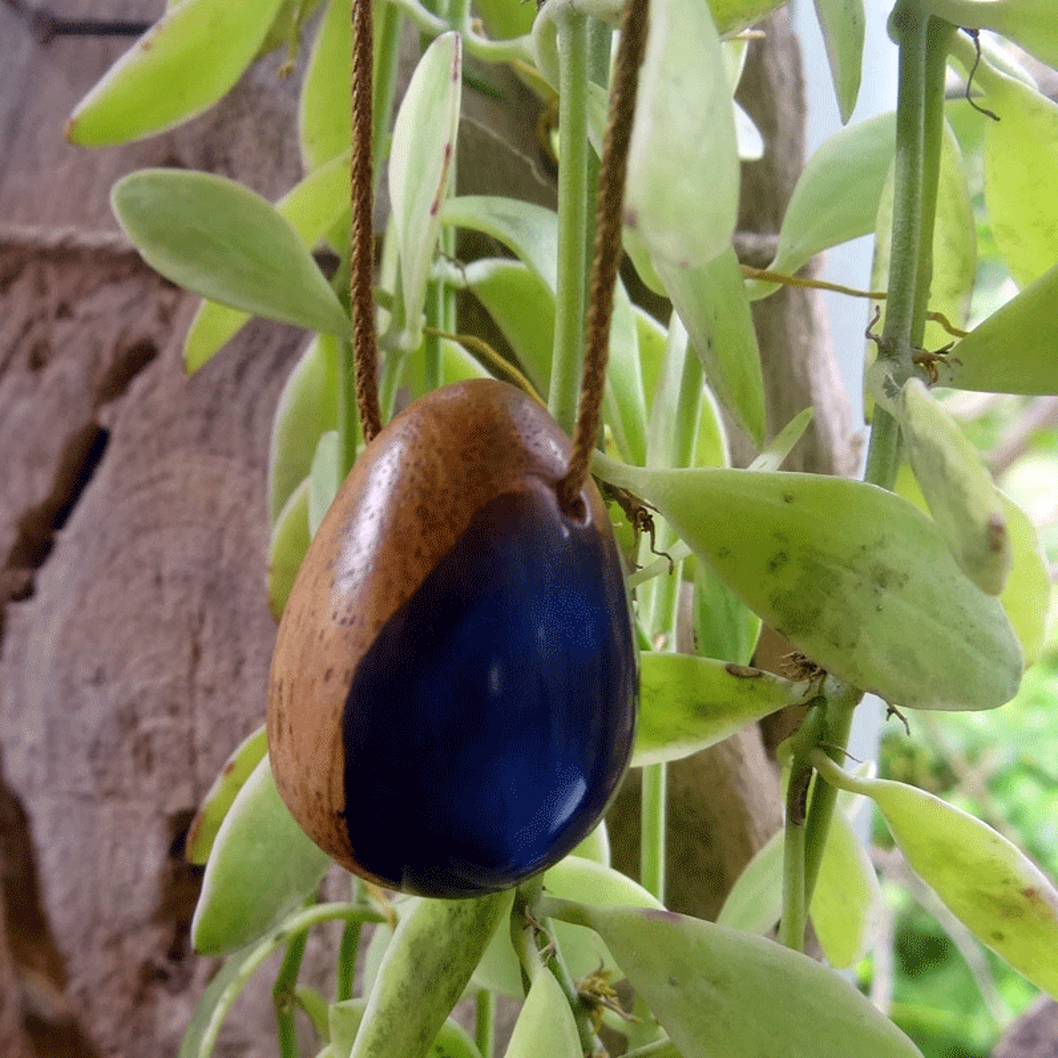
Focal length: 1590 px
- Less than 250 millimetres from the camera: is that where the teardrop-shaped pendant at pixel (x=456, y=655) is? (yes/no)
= Yes
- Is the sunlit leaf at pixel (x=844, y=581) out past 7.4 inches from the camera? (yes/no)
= No
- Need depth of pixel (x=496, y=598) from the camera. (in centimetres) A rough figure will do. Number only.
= 14
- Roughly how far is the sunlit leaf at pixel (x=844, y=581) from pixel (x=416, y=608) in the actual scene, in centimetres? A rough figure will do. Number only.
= 4
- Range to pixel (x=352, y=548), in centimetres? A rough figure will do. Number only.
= 14
